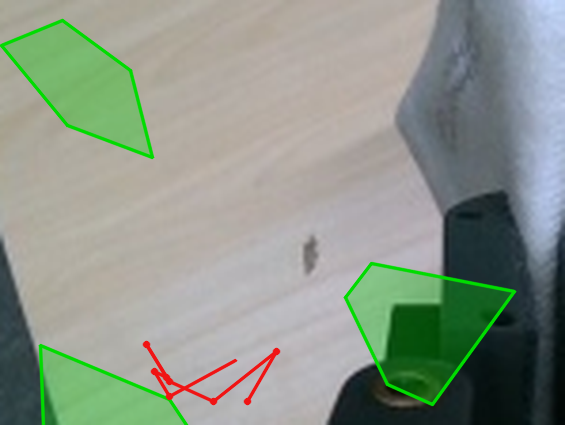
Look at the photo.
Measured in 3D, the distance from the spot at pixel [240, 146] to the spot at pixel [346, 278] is 7.7 cm.
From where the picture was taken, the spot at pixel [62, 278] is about 35.6 cm away.
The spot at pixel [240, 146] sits 35.9 cm from the camera.
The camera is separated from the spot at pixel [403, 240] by 32.1 cm.
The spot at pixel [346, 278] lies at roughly 32.1 cm from the camera.
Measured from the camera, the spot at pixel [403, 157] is 33.6 cm away.
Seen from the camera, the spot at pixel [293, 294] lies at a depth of 32.5 cm.
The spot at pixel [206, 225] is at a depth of 34.8 cm.
